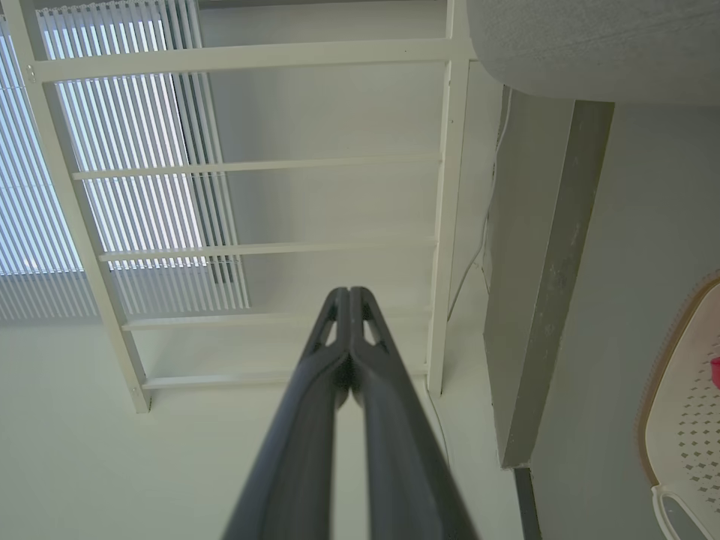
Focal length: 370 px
Seen from the camera, the basket near x=697, y=419 lies at a depth of 0.418m.
Subtracting the depth of the spot at pixel x=21, y=43 from that of the spot at pixel x=304, y=96 gives 0.290m.
The spot at pixel x=505, y=304 sits 0.952m from the camera.
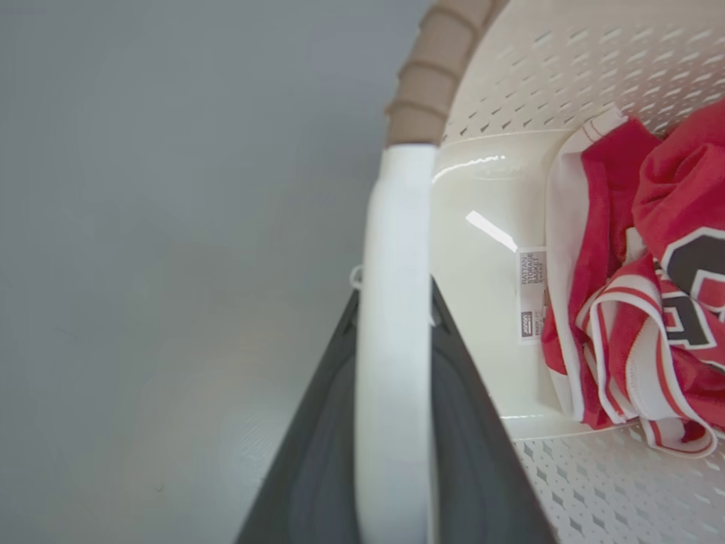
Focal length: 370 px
Seen from the camera, the spot at pixel x=544, y=452 lies at a depth of 0.193m.
The spot at pixel x=486, y=251 sits 0.196m from the camera.
